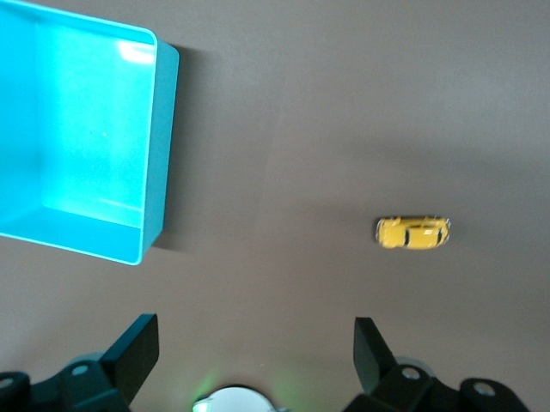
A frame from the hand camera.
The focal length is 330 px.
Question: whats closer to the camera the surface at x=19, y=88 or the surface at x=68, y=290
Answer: surface at x=19, y=88

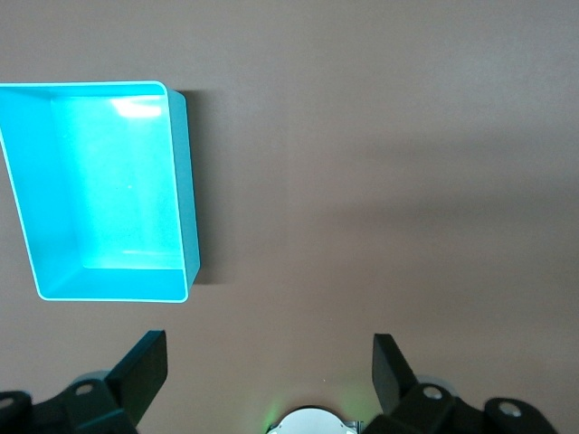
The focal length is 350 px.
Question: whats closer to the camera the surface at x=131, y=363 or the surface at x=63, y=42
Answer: surface at x=131, y=363

